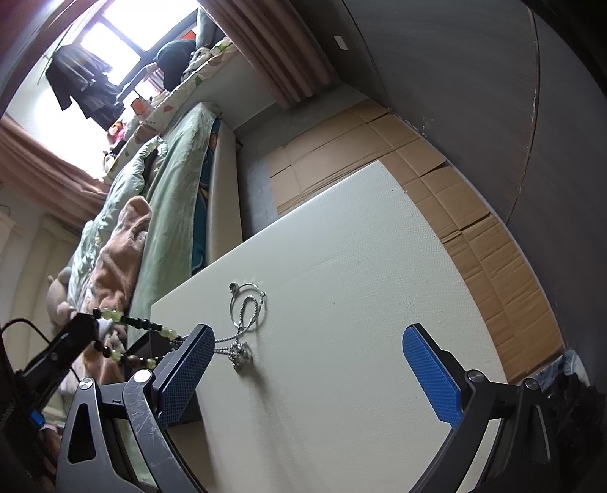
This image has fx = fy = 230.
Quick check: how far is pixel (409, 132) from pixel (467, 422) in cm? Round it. 101
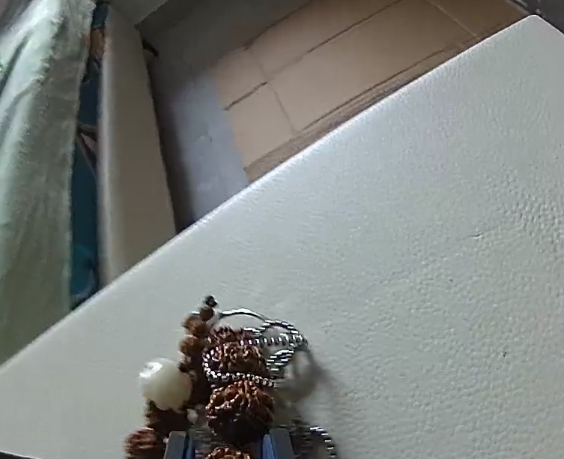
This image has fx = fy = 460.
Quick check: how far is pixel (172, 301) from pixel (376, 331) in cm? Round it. 11
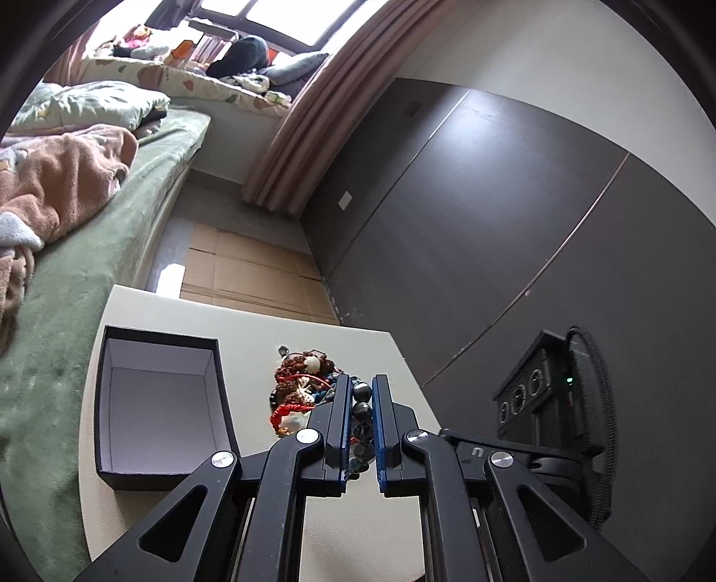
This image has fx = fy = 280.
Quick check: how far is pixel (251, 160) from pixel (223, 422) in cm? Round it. 165
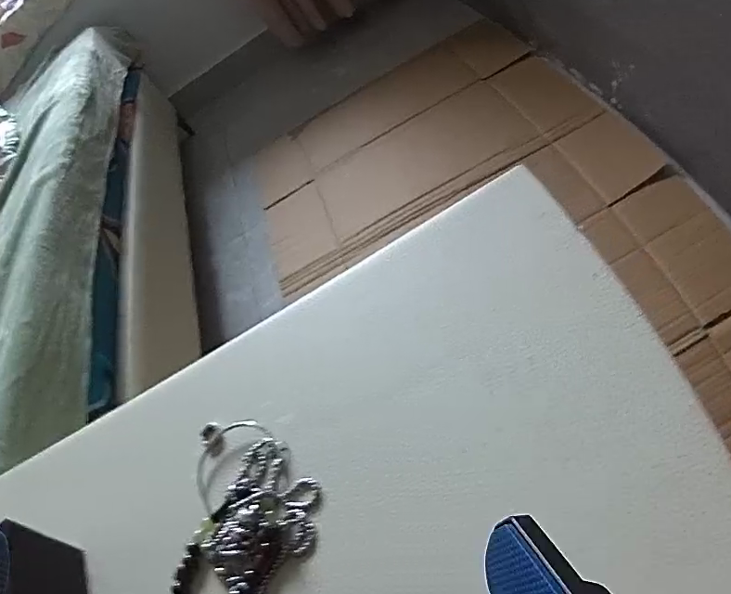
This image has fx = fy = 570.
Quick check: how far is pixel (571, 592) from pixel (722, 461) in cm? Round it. 13
